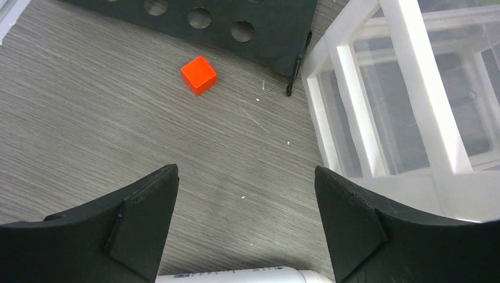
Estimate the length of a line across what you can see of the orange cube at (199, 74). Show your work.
Physical size ~ 2.8 cm
Opposite edges: (187, 84), (211, 66)
Size in the image = sqrt((211 - 187)**2 + (84 - 66)**2) = 30 px
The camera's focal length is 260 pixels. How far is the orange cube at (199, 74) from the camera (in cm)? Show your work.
Depth = focal length * physical size / size in the image = 260 * 2.8 / 30 = 24.3 cm
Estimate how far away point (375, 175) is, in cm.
18.7
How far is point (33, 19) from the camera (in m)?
0.246
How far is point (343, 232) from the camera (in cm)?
10.3
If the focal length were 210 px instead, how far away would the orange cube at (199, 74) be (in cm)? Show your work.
Depth = focal length * physical size / size in the image = 210 * 2.8 / 30 = 19.6 cm
